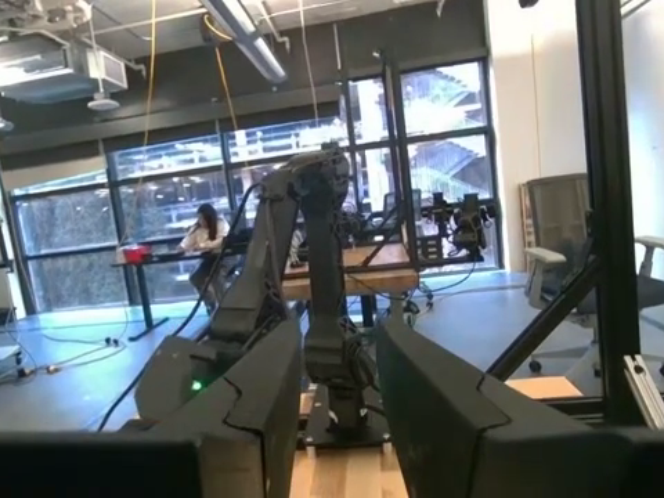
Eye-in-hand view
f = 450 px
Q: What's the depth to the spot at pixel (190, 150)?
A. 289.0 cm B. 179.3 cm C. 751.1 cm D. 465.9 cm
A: D.
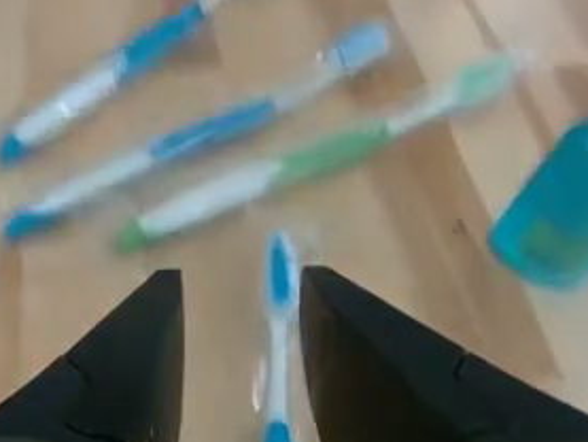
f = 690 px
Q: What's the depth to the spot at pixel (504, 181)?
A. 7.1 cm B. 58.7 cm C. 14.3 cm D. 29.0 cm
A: D.
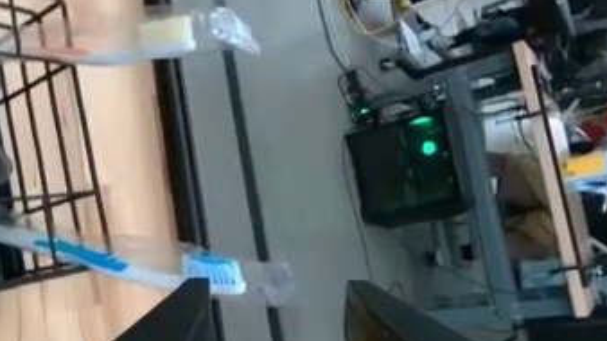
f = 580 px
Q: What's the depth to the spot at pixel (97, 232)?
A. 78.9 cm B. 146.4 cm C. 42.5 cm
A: C.
